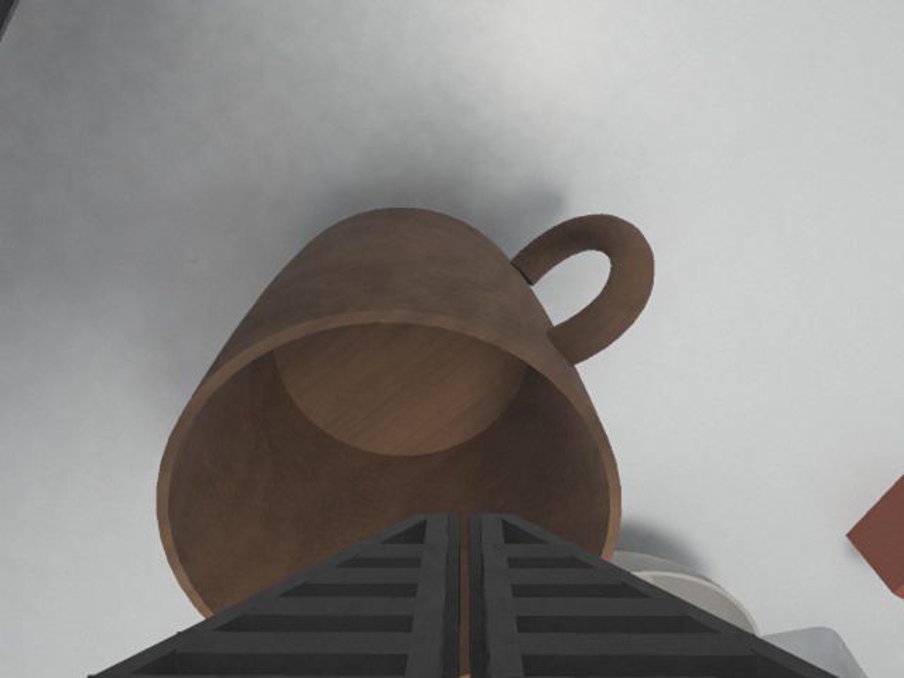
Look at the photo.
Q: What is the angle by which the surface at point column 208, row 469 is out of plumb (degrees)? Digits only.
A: 1
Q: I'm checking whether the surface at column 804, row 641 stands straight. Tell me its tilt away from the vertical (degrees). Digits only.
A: 0
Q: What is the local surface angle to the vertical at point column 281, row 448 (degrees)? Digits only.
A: 4
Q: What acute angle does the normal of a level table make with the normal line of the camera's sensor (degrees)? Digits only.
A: 23
